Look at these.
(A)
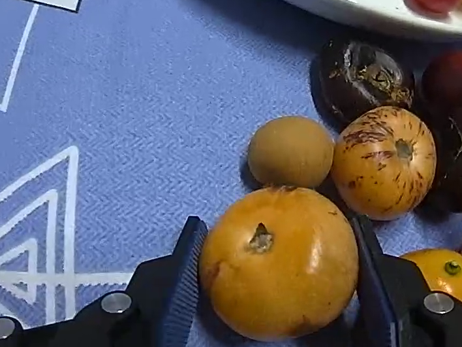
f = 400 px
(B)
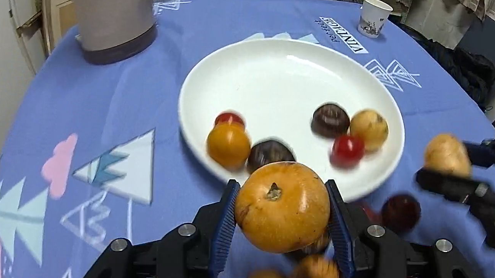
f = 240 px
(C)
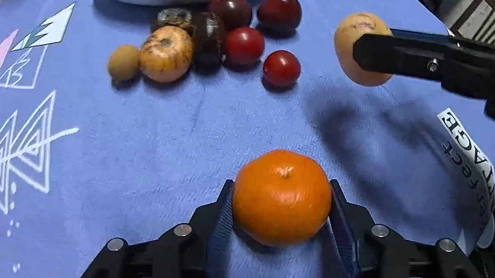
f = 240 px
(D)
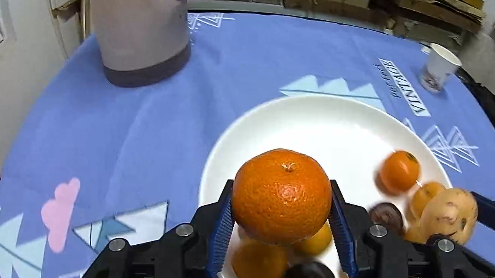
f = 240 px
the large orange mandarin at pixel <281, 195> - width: 4.5 centimetres
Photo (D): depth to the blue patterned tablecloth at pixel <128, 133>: 24.0 centimetres
